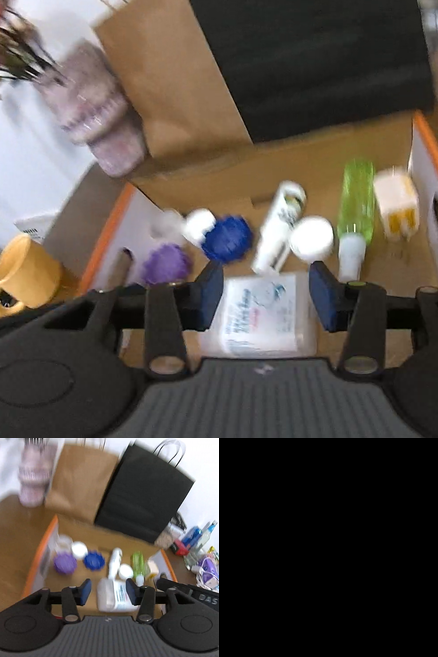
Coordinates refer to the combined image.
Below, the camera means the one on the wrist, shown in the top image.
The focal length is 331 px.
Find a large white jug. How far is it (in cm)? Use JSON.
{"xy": [264, 314], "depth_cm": 22.5}
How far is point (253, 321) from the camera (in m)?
0.223
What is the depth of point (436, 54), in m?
0.340
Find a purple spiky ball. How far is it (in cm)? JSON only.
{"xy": [167, 262], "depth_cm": 33.3}
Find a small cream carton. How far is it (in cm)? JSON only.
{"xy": [396, 209], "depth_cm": 25.3}
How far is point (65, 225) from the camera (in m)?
0.538
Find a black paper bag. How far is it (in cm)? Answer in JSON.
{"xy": [300, 4], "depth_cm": 32.2}
